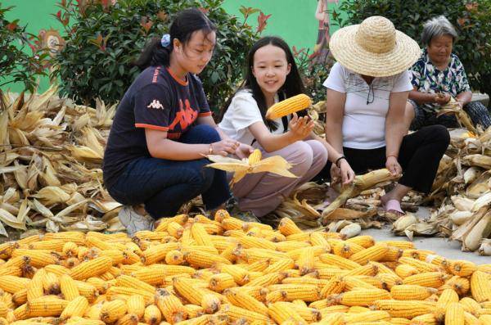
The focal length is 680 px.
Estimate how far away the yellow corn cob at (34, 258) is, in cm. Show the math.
Edges: (13, 256), (58, 260)
Actual size ~ 21.1 cm
Size in pixels = sqrt((58 - 13)**2 + (260 - 256)**2) = 45 px
Distance = focal length * actual size / size in pixels = 680 * 21.1 / 45 = 318.8 cm
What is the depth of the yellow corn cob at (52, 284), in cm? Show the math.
Edges: (51, 272), (51, 294)
Actual size ~ 9.1 cm
Size in pixels = 294 - 272 = 22 px
Distance = focal length * actual size / size in pixels = 680 * 9.1 / 22 = 281.3 cm
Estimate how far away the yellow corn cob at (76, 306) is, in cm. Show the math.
Edges: (79, 295), (64, 319)
Actual size ~ 11.0 cm
Size in pixels = sqrt((79 - 64)**2 + (319 - 295)**2) = 28 px
Distance = focal length * actual size / size in pixels = 680 * 11.0 / 28 = 267.1 cm
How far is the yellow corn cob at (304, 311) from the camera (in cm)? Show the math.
Edges: (291, 303), (320, 319)
Actual size ~ 12.5 cm
Size in pixels = sqrt((320 - 291)**2 + (319 - 303)**2) = 33 px
Distance = focal length * actual size / size in pixels = 680 * 12.5 / 33 = 257.6 cm
